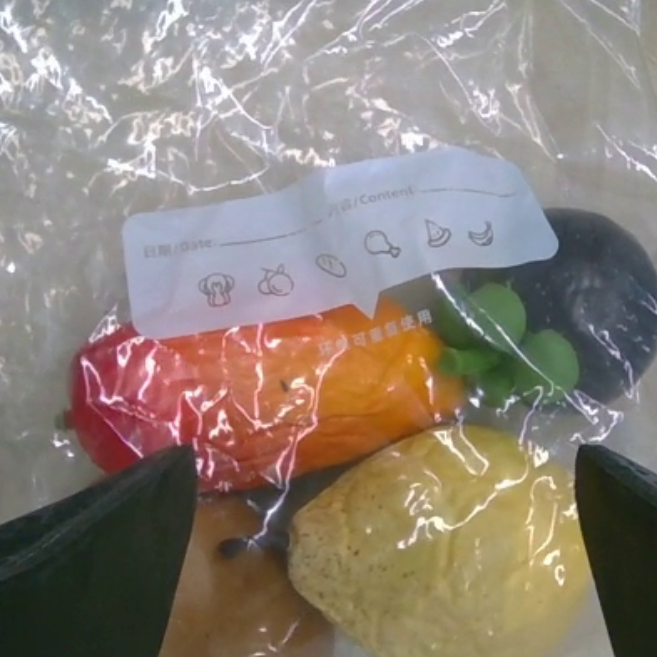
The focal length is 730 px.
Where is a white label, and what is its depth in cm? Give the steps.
Pixel: (291, 253)
Opposite edges: (129, 286), (538, 204)
Span in pixels = √((538 − 129)² + (286 − 204)²) = 417 px
Physical span ≈ 11.9 cm
Depth = focal length × physical span ÷ span in pixels = 730 × 11.9 ÷ 417 = 20.8 cm
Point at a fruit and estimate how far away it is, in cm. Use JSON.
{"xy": [438, 565], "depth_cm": 18.5}
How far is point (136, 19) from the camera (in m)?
0.242
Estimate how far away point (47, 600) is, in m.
0.082
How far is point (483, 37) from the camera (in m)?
0.269
